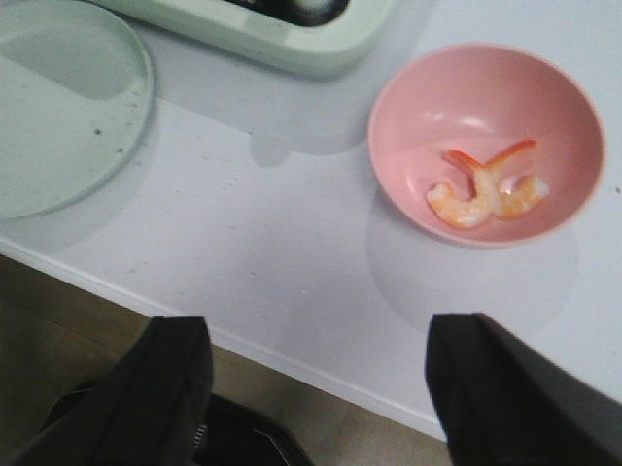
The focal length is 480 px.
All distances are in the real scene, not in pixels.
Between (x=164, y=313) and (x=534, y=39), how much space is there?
1.117 feet

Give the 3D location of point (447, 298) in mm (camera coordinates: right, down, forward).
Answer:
(90, 50, 310)

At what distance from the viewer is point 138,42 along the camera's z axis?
0.356 metres

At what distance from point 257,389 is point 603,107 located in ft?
2.854

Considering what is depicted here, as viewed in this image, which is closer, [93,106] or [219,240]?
[219,240]

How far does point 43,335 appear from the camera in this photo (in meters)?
1.101

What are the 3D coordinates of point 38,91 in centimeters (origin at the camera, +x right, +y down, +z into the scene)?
(-20.4, -9.9, 36.6)

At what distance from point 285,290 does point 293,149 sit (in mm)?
103

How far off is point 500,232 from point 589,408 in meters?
0.238

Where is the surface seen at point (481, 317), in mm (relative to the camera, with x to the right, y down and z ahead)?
(37, 21, 104)

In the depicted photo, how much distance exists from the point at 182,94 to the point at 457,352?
32.1 cm

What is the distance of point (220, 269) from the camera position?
320 mm

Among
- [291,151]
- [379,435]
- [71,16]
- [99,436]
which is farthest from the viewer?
[379,435]

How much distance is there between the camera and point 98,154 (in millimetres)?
344

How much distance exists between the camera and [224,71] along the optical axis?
0.371m

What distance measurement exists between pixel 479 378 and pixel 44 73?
1.294ft

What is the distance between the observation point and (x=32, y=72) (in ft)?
1.221

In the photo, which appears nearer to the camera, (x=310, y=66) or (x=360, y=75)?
(x=310, y=66)

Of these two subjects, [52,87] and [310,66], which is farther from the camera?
[52,87]

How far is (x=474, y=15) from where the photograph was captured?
384 mm

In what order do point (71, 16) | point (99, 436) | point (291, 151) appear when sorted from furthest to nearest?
point (71, 16)
point (291, 151)
point (99, 436)

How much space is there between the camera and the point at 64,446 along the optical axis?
0.070 metres

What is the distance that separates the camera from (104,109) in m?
0.357
